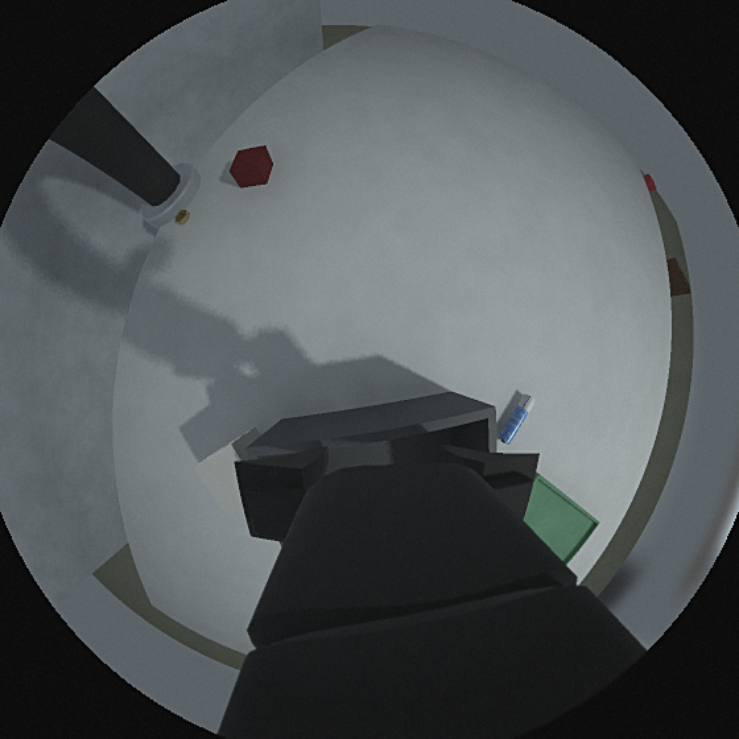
<question>What's the length of the vector from the battery seen at column 516, row 418 to the nut seen at column 182, row 217? Reply in plain English.</question>
<answer>A string stretched from the battery seen at column 516, row 418 to the nut seen at column 182, row 217 would measure 407mm.</answer>
<question>Tell me how far it is between point column 275, row 283 and point column 353, row 110. Reply in plain English.</question>
<answer>The distance separating point column 275, row 283 and point column 353, row 110 is roughly 266mm.</answer>
<question>How far is the block seen at column 223, row 471 from point column 100, row 320? Reply in plain English.</question>
<answer>The distance of the block seen at column 223, row 471 from point column 100, row 320 is about 414mm.</answer>
<question>which is nearer, point column 353, row 110 or the block seen at column 223, row 471
Reply in plain English.</question>
<answer>Looking at point column 353, row 110 and the block seen at column 223, row 471, what sits nearer the lens is the block seen at column 223, row 471.</answer>
<question>Which is the far one, point column 100, row 320 or point column 275, row 283? Reply in plain English.</question>
<answer>Checking point column 100, row 320 against point column 275, row 283, the farther from the camera turns out to be point column 100, row 320.</answer>
<question>From where this photo was taken, how far away is the battery seen at column 516, row 418? Reply in plain English.</question>
<answer>The range from the camera to the battery seen at column 516, row 418 is 200mm.</answer>
<question>In this picture, how far from the camera is the nut seen at column 182, row 217? Reply in plain English.</question>
<answer>The distance from the camera to the nut seen at column 182, row 217 is 179mm.</answer>
